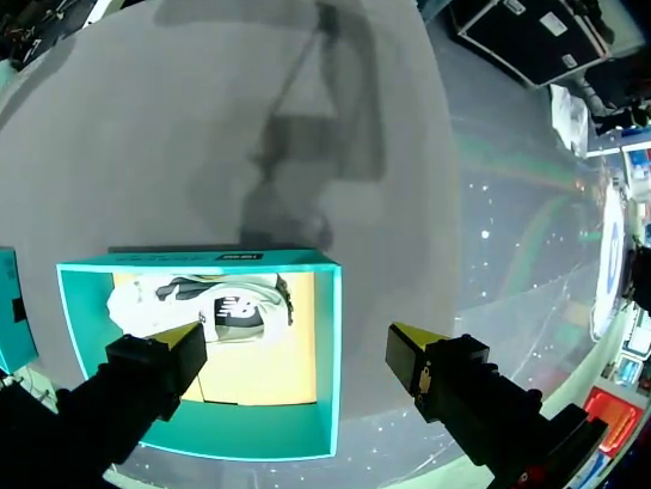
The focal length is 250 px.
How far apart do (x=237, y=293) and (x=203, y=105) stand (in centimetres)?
30.7

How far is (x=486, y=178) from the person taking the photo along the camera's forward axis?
130.8 cm

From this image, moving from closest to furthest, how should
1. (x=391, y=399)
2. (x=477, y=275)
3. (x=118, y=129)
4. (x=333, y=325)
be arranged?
(x=333, y=325), (x=118, y=129), (x=391, y=399), (x=477, y=275)

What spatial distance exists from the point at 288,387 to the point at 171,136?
47.3 centimetres

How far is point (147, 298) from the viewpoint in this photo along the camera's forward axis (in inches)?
10.74

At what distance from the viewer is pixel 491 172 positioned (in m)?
1.317

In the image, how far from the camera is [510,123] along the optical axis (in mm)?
1350

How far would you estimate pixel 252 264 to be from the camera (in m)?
0.249

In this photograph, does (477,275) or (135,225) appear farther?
(477,275)

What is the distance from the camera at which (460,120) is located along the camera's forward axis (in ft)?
4.091

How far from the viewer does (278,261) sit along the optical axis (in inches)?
10.75

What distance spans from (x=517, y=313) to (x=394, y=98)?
74.62 inches

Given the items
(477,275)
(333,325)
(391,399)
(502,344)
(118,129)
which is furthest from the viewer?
(502,344)

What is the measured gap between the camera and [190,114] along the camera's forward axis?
33.4cm

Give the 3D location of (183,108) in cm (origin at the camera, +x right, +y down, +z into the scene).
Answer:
(-23.5, -22.8, 33.0)

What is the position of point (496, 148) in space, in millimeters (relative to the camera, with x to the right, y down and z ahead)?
(1157, -619, 1321)

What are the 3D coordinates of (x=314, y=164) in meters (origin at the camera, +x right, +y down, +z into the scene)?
(-0.016, -0.124, 0.380)

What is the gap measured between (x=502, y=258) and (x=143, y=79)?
1.891m

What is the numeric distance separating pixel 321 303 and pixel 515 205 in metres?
1.737

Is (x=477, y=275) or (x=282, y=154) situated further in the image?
(x=477, y=275)

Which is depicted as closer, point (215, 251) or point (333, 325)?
point (333, 325)

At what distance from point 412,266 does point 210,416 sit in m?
0.446

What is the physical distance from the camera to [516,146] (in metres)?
1.370
